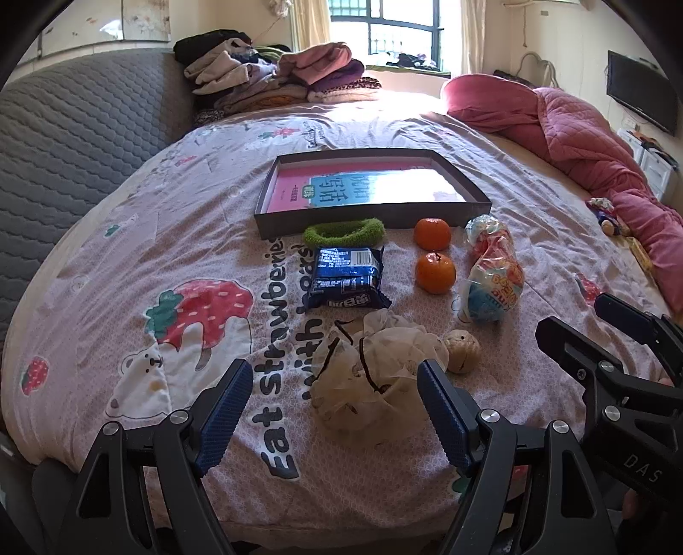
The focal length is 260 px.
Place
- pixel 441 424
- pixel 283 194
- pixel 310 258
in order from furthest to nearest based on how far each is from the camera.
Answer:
1. pixel 283 194
2. pixel 310 258
3. pixel 441 424

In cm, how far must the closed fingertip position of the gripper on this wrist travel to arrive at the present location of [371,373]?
2.6

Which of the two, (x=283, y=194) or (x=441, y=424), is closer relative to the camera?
(x=441, y=424)

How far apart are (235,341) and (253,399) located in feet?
0.176

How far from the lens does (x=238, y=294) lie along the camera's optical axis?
23.4cm

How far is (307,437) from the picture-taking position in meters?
0.155

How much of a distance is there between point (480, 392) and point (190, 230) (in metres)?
0.386

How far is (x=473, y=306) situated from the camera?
19.5 centimetres

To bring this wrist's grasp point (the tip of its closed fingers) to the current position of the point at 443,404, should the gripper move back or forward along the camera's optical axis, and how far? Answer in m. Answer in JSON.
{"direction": "back", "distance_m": 0.045}

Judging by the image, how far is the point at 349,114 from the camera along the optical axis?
0.721 metres

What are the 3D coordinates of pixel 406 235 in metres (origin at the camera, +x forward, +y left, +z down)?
(0.289, -0.079, -0.065)

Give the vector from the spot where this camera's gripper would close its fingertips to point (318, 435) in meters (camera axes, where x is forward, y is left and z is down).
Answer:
(0.024, 0.012, 0.059)

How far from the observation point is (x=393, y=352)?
0.145 meters

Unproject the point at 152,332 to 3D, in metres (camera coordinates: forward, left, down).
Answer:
(0.205, 0.177, 0.038)

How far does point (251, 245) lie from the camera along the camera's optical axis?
0.301 metres

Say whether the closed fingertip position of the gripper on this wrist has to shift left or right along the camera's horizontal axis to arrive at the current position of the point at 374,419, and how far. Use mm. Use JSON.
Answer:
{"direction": "right", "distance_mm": 21}

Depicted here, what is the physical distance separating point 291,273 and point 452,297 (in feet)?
0.505

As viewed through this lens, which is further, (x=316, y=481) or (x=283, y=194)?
(x=283, y=194)

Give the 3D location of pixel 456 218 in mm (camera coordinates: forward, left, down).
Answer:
(300, -151, -94)

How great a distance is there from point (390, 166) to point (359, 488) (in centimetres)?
47.4

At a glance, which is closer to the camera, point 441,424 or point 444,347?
point 441,424

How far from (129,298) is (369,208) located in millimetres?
297

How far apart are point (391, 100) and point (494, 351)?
1.300m

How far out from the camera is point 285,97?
1.037 m

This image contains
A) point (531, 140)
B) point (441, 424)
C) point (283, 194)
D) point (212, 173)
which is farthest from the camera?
point (531, 140)

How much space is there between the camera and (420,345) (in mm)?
144

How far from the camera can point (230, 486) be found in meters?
0.131
